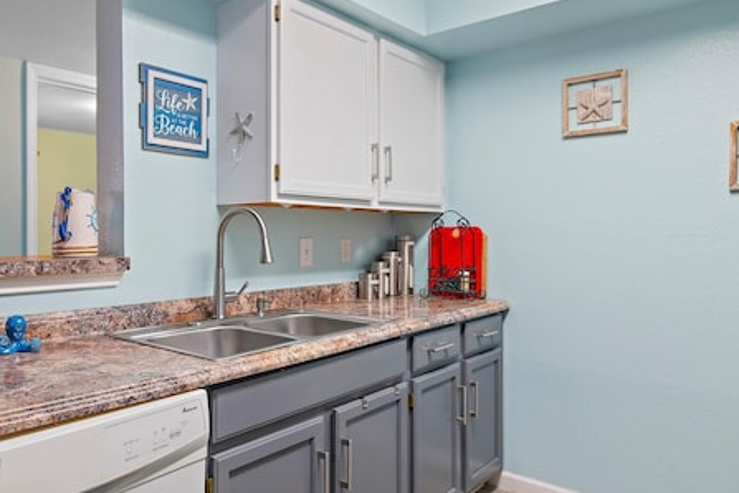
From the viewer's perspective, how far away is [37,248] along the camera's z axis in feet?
10.1

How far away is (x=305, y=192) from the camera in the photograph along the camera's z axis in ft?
6.52

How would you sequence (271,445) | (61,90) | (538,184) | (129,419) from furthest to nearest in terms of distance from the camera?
1. (61,90)
2. (538,184)
3. (271,445)
4. (129,419)

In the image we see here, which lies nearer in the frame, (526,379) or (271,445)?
(271,445)

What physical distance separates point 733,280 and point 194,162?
204 cm

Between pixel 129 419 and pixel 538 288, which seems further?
pixel 538 288

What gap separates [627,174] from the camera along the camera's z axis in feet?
7.74

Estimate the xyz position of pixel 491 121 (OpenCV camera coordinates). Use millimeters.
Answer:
(584, -600, 2709)

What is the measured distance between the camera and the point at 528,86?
8.55 ft

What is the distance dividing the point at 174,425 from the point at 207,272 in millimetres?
922

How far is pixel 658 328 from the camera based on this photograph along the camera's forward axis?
7.52 feet

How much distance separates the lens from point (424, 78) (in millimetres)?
2650

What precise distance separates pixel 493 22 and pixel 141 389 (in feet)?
6.58

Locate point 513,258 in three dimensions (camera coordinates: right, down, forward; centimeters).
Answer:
(67, 6, 265)

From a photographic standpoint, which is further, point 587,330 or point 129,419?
point 587,330

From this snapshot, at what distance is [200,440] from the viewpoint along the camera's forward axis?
1230mm

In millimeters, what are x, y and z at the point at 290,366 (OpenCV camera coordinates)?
(-215, 322, 1470)

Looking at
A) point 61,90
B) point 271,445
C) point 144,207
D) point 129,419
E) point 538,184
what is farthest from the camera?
point 61,90

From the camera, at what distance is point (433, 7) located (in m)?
2.47

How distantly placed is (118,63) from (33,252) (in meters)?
1.83

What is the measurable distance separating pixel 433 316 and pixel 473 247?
68 cm

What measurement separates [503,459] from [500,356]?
0.49 meters

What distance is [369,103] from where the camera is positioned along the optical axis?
2296 millimetres
